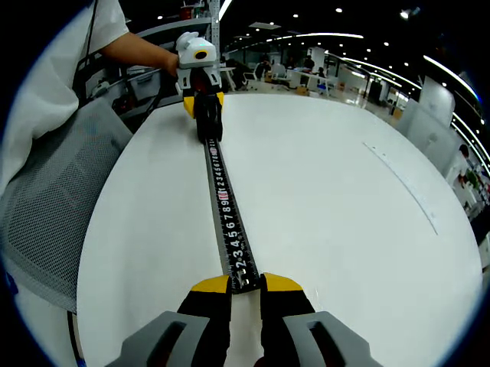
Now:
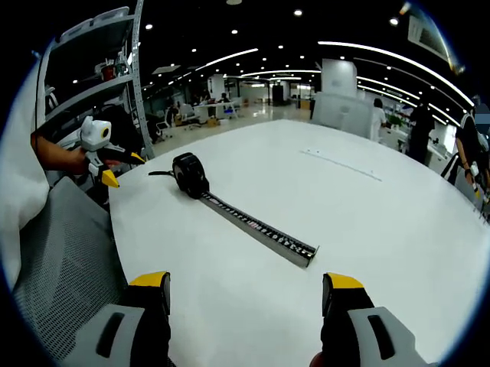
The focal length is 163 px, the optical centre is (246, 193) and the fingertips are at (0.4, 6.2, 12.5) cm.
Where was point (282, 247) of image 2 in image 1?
[226, 246]
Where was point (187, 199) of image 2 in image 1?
[195, 141]
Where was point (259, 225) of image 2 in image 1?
[229, 199]
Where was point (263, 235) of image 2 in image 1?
[220, 215]
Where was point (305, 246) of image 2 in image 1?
[251, 264]
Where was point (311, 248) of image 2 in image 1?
[257, 274]
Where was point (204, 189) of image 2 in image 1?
[215, 136]
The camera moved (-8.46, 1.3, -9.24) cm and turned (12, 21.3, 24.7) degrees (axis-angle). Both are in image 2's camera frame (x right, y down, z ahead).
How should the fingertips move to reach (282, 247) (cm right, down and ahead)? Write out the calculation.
Match in image 1: (226, 246)
Lens distortion: small
With the camera's turn undone = (226, 246) rotated by (-12, -21.3, -24.7) degrees = (194, 313)
Parallax in x = 194 - 282 = -88 px
Pixels from centre = 194 - 246 = -52 px
Depth = (focal length · move right - pixels from centre · move ahead) / parallax = (163 · (-8.46) - (-52) · (-9.24)) / (-88) = (-1378.98 - 480.48) / (-88) = -1859.46 / (-88) = 21.1 cm
Right of the camera ≈ 4.9 cm
Down from the camera ≈ 7.4 cm
From the fingertips = (right, down, depth) - fingertips = (4.9, 7.4, 21.1) - (0.4, 6.2, 12.5) = (4.5, 1.2, 8.6) cm
Would the fingertips close on that exact spot? no
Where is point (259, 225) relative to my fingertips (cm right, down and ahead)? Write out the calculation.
Match in image 1: (229, 199)
Lens distortion: small
With the camera's turn undone = (229, 199) rotated by (-12, -21.3, -24.7) degrees = (175, 258)
Parallax in x = 175 - 259 = -84 px
Pixels from centre = 175 - 246 = -71 px
Depth = (focal length · move right - pixels from centre · move ahead) / parallax = (163 · (-8.46) - (-71) · (-9.24)) / (-84) = (-1378.98 - 656.04) / (-84) = -2035.02 / (-84) = 24.2 cm
Right of the camera = (x - centre x) · depth / focal length = (259 - 246) · 24.2 / 163 = 1.9 cm
Down from the camera = (y - centre y) · depth / focal length = (225 - 193) · 24.2 / 163 = 4.8 cm
From the fingertips = (right, down, depth) - fingertips = (1.9, 4.8, 24.2) - (0.4, 6.2, 12.5) = (1.5, -1.4, 11.7) cm
Would the fingertips close on that exact spot? no
